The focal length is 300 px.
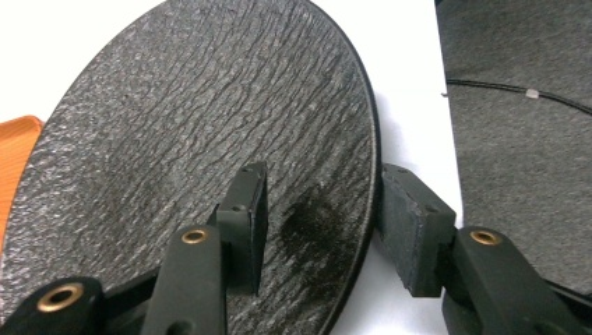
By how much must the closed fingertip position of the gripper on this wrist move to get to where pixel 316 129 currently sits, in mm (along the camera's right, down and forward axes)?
(-1, -23, 3)

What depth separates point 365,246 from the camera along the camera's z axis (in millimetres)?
82

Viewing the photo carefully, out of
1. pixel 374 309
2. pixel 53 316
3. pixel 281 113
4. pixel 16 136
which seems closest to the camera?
pixel 53 316

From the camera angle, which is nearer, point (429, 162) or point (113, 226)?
point (429, 162)

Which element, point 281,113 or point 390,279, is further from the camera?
point 281,113

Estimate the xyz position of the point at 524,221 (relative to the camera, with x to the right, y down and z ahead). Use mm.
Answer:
(517, 120, 676)

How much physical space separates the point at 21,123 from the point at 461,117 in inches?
34.18

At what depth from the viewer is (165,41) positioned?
16.7cm

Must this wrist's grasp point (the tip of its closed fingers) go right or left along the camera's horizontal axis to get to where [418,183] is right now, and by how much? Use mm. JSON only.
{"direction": "right", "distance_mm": 24}

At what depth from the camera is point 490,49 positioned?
0.818 meters

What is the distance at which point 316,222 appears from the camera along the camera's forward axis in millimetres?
104

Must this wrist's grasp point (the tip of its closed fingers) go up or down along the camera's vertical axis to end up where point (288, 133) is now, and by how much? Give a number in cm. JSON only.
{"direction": "up", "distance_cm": 2.2}

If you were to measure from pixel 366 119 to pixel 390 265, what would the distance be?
0.052 meters

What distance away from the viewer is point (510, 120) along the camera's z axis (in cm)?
75.0

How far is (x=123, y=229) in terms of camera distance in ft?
0.473

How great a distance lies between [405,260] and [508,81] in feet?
2.985

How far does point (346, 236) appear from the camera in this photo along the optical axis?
0.097 m

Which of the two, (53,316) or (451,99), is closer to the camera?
(53,316)

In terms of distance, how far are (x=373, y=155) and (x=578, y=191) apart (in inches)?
32.50

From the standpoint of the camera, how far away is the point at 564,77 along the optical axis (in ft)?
2.393

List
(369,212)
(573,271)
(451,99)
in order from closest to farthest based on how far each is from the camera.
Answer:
(369,212) < (573,271) < (451,99)

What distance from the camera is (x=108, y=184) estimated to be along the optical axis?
6.21 inches

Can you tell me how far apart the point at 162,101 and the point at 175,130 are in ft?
0.072

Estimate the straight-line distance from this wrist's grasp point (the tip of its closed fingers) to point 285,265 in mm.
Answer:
29

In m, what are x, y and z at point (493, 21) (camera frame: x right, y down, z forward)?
(0.553, -0.408, 0.836)

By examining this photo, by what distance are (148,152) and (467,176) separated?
0.782 metres

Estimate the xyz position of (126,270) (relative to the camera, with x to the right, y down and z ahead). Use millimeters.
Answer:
(-69, 42, 124)
